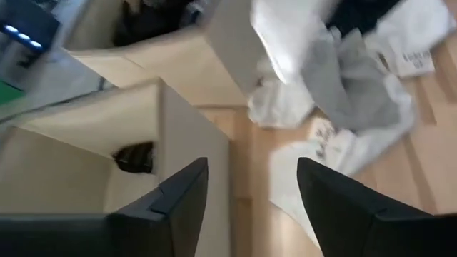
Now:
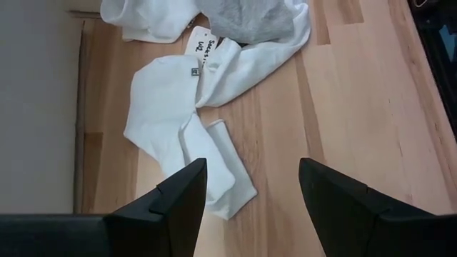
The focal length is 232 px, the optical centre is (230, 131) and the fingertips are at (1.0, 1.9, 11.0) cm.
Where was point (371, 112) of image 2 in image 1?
out of view
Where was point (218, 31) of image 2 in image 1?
[336, 123]
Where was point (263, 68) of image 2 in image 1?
[376, 150]
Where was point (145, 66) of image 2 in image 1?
[279, 149]
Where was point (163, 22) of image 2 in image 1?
[288, 114]
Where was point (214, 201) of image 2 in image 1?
out of view
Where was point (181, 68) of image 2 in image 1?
[309, 152]
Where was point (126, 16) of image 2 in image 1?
[265, 115]
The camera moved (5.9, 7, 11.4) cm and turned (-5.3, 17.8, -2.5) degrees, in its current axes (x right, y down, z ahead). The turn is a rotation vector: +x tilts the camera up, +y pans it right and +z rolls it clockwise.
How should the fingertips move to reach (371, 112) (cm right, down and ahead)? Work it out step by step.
In image 1: out of view, so can't triangulate
Estimated depth ≈ 23.8 cm
Right of the camera = (x − centre x) × depth ÷ focal length = (371 − 230) × 23.8 ÷ 232 = 14.5 cm
Down from the camera = (y − centre y) × depth ÷ focal length = (112 − 131) × 23.8 ÷ 232 = -1.9 cm
Offset = (right, down, depth) − fingertips = (14.5, -1.9, 23.8) − (1.0, 1.9, 11.0) = (13.5, -3.8, 12.8) cm
If I closed now, would that point be between the fingertips? no
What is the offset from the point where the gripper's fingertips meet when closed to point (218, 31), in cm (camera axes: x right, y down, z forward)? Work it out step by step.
In image 1: (336, 123)
Lens distortion: small
Without the rotation = (336, 123) rotated by (5.3, -17.8, 2.5) degrees = (259, 106)
Disparity in y = 106 − 31 = 75 px
Pixels from centre = 106 − 131 = -25 px
Depth = (focal length × move down − pixels from centre × move ahead) ÷ disparity = (232 × 7 − (-25) × 11.4) ÷ 75 = (1624 − (-285)) ÷ 75 = 1909 ÷ 75 = 25.5 cm
Right of the camera = (x − centre x) × depth ÷ focal length = (218 − 230) × 25.5 ÷ 232 = -1.3 cm
Down from the camera = (y − centre y) × depth ÷ focal length = (31 − 131) × 25.5 ÷ 232 = -11.0 cm
Offset = (right, down, depth) − fingertips = (-1.3, -11.0, 25.5) − (1.0, 1.9, 11.0) = (-2.3, -12.9, 14.5) cm
If I closed now, would that point be between the fingertips? no
